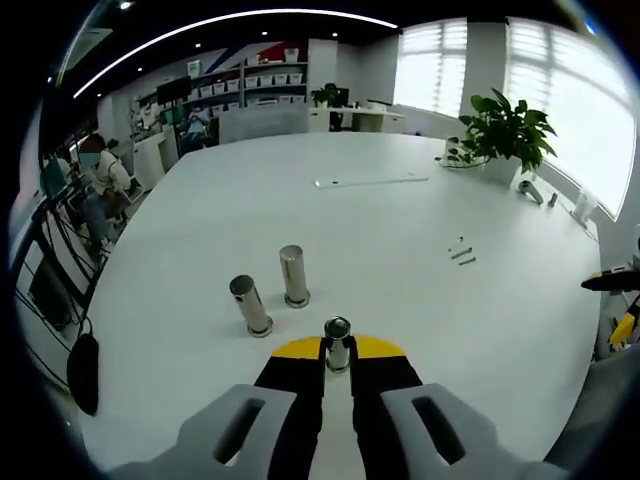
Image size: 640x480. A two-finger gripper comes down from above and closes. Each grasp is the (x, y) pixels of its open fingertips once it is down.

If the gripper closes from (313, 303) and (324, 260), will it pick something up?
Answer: No

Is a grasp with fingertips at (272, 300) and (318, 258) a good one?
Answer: Yes

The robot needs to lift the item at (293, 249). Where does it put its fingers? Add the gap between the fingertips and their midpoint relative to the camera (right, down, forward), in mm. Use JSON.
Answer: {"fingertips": [[272, 279], [316, 274]], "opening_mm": 41, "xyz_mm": [-36, 29, 190]}

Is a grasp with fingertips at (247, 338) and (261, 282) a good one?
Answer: Yes

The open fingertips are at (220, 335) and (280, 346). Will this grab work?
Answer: No

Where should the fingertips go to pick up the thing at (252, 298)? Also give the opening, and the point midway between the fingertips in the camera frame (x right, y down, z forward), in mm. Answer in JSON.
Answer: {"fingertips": [[229, 317], [273, 297]], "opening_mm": 42, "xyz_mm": [-68, 52, 160]}

